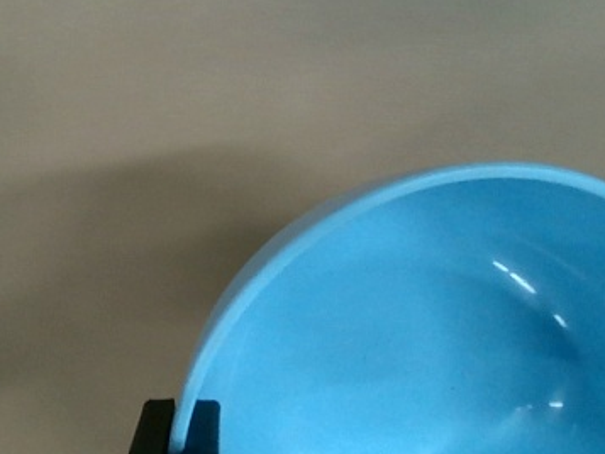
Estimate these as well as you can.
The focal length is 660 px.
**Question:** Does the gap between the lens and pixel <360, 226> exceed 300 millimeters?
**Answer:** no

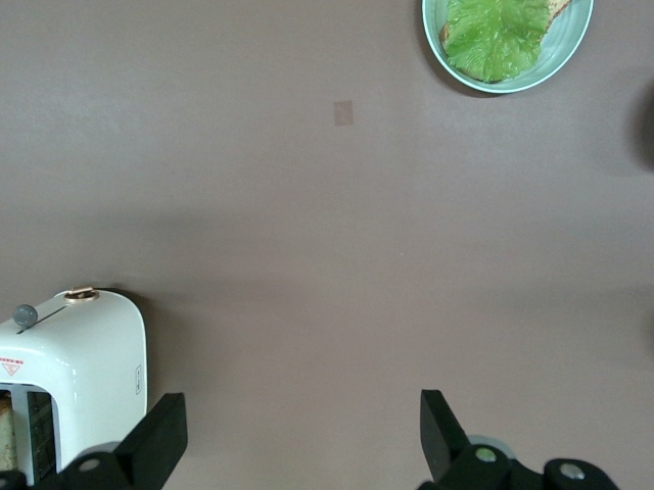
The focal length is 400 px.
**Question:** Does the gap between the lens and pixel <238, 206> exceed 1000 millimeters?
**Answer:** no

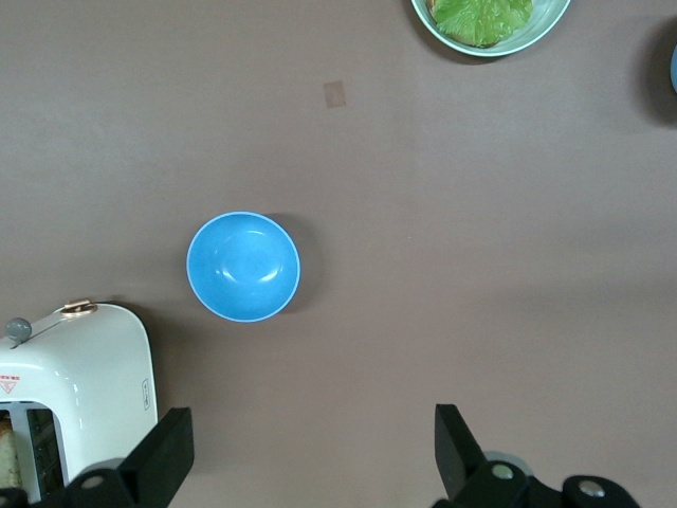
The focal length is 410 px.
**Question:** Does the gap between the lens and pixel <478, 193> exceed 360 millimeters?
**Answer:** yes

